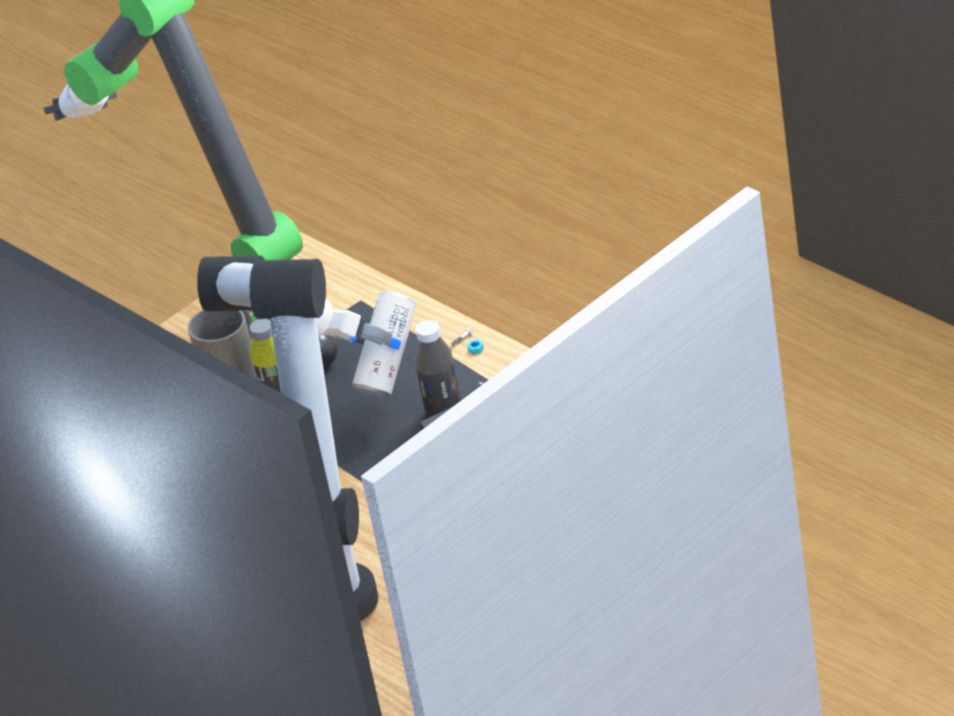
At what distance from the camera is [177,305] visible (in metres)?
6.298

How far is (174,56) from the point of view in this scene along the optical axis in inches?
178.17

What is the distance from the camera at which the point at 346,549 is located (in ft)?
13.867

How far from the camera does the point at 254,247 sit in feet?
15.175

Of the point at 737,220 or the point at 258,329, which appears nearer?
the point at 737,220

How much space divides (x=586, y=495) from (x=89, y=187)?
2764 mm

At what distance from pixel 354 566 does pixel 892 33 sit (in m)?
1.771

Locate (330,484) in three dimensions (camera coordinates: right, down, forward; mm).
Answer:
(-179, 155, 4170)

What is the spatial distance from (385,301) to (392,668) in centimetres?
56.4

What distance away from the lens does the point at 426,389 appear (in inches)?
177.75

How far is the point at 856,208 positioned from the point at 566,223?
626 mm

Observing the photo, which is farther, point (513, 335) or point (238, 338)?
point (513, 335)

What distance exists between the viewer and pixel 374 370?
14.802 feet

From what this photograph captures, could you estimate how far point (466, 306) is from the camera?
616.6cm

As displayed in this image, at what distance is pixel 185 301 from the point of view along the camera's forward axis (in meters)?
6.306

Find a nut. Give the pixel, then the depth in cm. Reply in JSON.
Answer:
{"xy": [475, 347], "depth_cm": 465.4}

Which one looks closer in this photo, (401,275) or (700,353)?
(700,353)

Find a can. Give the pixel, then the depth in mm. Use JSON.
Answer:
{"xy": [383, 357], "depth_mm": 4515}

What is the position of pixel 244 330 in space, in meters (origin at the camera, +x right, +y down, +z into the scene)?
(-0.313, -0.037, 4.604)
